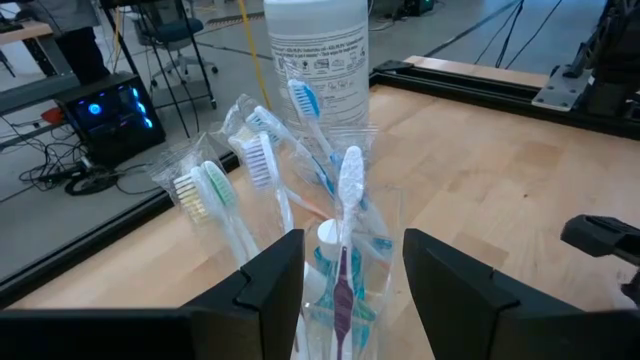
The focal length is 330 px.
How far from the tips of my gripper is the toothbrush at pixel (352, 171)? approx. 62 mm
